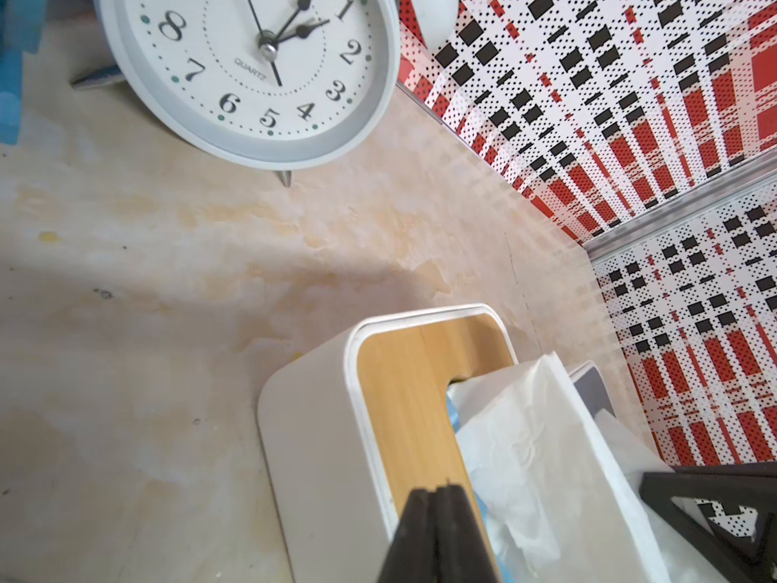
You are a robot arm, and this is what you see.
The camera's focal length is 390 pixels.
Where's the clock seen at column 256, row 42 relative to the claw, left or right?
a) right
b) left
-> b
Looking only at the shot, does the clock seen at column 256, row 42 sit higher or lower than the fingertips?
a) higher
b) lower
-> a
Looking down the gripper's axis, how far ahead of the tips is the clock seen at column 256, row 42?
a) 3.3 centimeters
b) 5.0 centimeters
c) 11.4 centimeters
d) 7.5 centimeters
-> c
